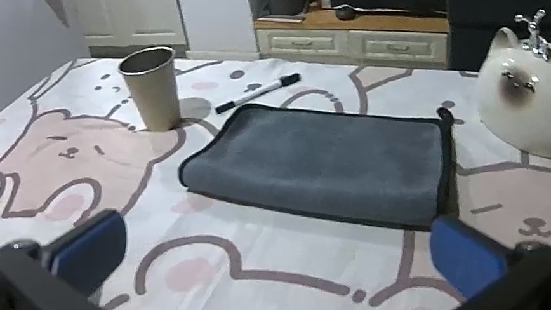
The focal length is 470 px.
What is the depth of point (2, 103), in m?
1.124
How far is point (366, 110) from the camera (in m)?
0.642
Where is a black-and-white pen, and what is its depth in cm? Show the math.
Location: (295, 77)
Endpoints: (215, 109), (300, 75)
Size in the image = √((300 - 215)² + (109 - 75)²) = 92 px
Actual size ≈ 14.7 cm
Distance from the camera = focal length · actual size / size in the image = 470 · 14.7 / 92 = 75.1 cm
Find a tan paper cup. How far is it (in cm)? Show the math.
Location: (157, 108)
Endpoints: (145, 49), (153, 131)
Size in the image = √((153 - 145)² + (131 - 49)²) = 82 px
Actual size ≈ 12.2 cm
Distance from the camera = focal length · actual size / size in the image = 470 · 12.2 / 82 = 69.9 cm
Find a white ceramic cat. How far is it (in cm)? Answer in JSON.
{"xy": [538, 97], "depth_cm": 47.5}
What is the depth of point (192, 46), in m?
2.666
